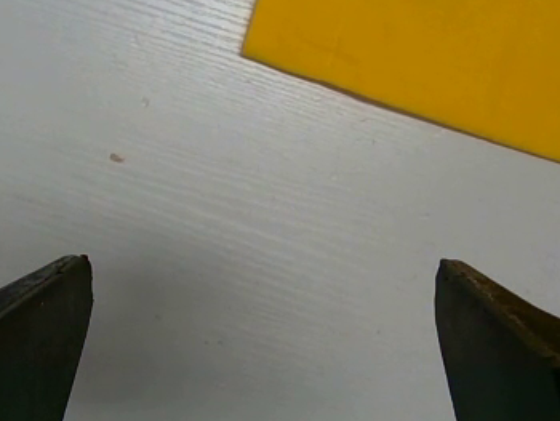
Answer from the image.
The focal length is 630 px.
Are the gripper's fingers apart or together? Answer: Wide apart
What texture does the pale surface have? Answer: It has faint, fine lines running across it, like wood grain.
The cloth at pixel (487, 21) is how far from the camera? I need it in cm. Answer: 31.0
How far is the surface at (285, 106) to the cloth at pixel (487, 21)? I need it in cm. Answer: 11.0
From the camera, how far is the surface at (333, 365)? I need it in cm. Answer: 32.8
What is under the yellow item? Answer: A pale grey-white surface
